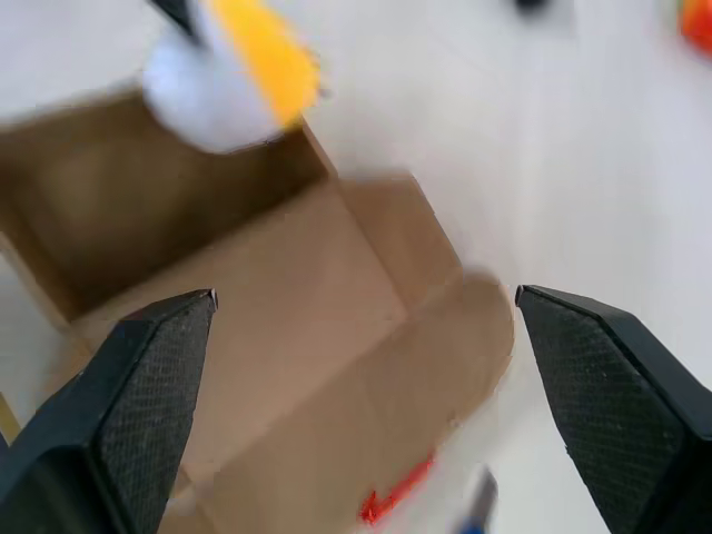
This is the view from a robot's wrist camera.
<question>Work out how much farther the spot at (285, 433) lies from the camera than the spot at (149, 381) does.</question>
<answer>6.6 inches, approximately.</answer>
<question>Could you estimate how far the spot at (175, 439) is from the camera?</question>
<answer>I'd say 3.1 inches.</answer>
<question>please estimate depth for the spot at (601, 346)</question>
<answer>Estimated at 2.8 inches.</answer>
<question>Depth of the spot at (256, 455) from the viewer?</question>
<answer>Around 9.0 inches.</answer>
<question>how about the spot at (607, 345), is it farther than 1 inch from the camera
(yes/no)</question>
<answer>Yes</answer>
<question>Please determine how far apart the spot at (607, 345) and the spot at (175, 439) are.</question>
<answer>Somewhere around 3.0 inches.</answer>
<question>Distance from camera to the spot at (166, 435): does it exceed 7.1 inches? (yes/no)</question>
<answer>No</answer>
